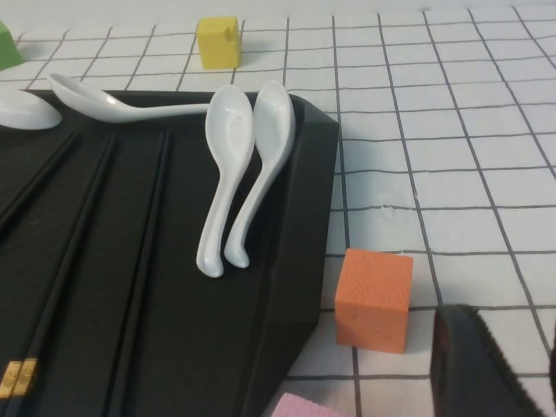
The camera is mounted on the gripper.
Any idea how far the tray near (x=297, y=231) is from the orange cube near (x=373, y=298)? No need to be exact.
7 cm
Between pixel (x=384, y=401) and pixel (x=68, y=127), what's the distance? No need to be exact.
34 cm
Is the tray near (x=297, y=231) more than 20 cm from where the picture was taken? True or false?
true
